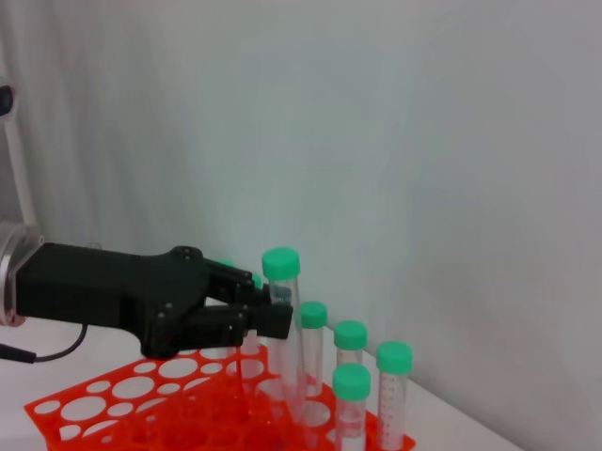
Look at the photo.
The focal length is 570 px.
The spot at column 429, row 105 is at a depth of forty centimetres.
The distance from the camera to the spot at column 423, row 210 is forty-two centimetres.
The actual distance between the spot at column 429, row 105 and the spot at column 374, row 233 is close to twelve centimetres.
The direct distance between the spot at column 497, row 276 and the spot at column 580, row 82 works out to thirteen centimetres.
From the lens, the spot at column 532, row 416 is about thirty-nine centimetres away.
